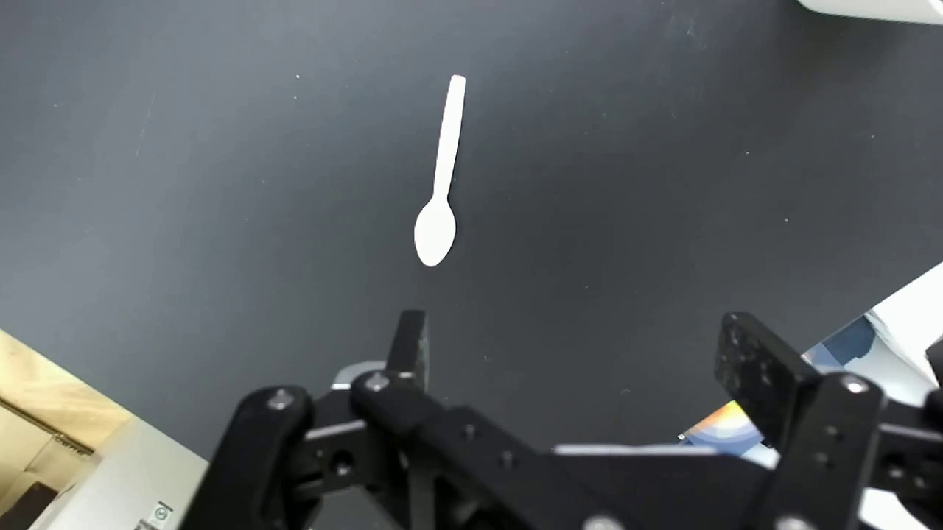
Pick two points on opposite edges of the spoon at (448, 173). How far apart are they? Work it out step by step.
Actual size: about 12.6 cm
Edges: (426, 265), (463, 113)
Size in pixels = sqrt((463 - 426)^2 + (265 - 113)^2) = 156 px
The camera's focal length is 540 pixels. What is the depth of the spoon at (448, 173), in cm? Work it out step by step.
Depth = focal length * actual size / size in pixels = 540 * 12.6 / 156 = 43.6 cm
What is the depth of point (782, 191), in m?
0.430
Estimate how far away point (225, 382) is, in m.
0.499
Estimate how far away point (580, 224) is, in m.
0.440
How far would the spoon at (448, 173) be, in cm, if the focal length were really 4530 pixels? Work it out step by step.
Depth = focal length * actual size / size in pixels = 4530 * 12.6 / 156 = 365.9 cm
